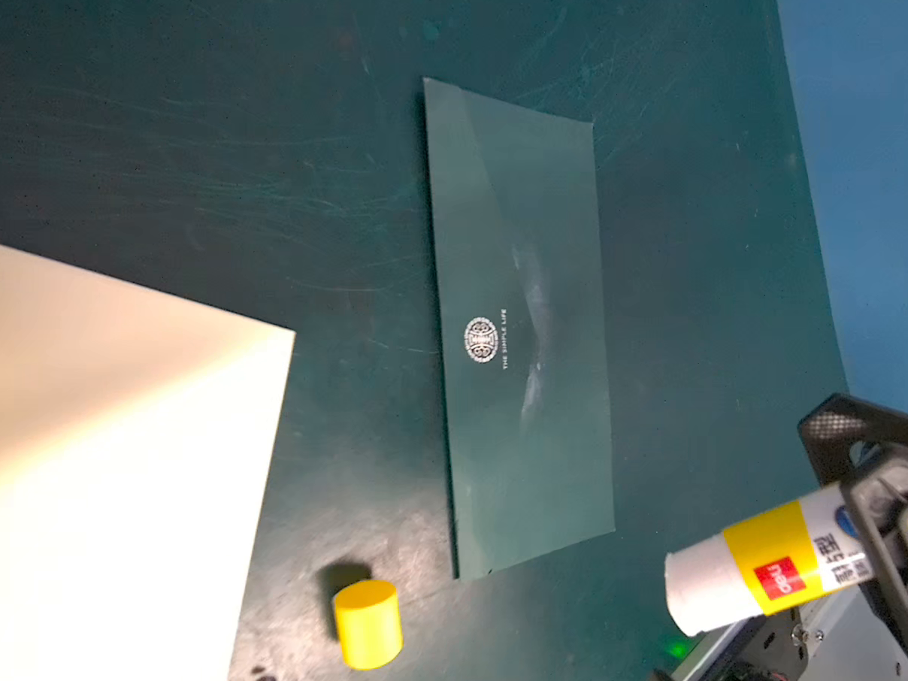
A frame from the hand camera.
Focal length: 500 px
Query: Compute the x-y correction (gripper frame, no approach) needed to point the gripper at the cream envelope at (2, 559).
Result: 14.8 centimeters to the left, 3.1 centimeters down
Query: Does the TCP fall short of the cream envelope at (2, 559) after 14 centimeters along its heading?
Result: no
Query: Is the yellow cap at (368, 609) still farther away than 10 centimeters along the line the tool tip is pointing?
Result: no
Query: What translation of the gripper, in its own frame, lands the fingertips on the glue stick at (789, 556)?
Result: 9.7 centimeters to the right, 2.2 centimeters down, 5.0 centimeters forward
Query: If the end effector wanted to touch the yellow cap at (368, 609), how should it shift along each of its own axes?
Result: 3.8 centimeters to the left, 7.8 centimeters down, 8.1 centimeters forward
